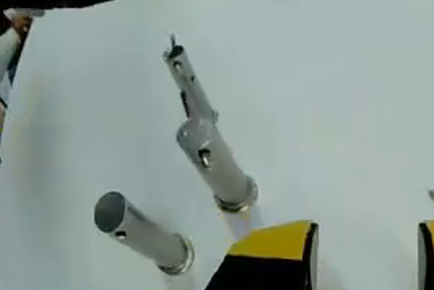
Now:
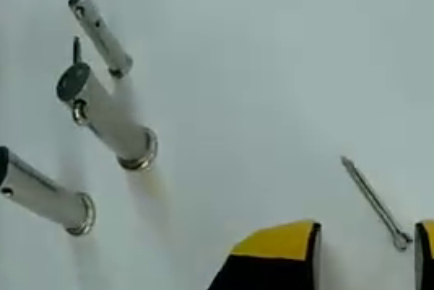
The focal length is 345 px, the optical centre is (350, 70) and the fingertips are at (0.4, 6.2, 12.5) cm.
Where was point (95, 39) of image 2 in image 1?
[187, 93]
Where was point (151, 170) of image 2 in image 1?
[249, 213]
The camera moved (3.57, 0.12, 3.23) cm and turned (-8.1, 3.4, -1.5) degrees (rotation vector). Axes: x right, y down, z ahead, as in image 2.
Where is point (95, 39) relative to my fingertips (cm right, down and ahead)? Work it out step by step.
Match in image 1: (187, 93)
Lens distortion: too large to triangulate
Depth ≈ 16.1 cm
Right of the camera ≈ -15.0 cm
Down from the camera ≈ -1.8 cm
From the fingertips = (right, down, depth) - fingertips = (-15.0, -1.8, 16.1) - (0.4, 6.2, 12.5) = (-15.4, -8.0, 3.6) cm
If I closed now, would that point be between the fingertips? no
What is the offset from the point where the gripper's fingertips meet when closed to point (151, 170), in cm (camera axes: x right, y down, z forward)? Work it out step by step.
Match in image 1: (249, 213)
Lens distortion: too large to triangulate
Depth ≈ 15.3 cm
Right of the camera ≈ -10.3 cm
Down from the camera ≈ 5.2 cm
From the fingertips = (right, down, depth) - fingertips = (-10.3, 5.2, 15.3) - (0.4, 6.2, 12.5) = (-10.7, -1.0, 2.8) cm
If I closed now, would that point be between the fingertips? no
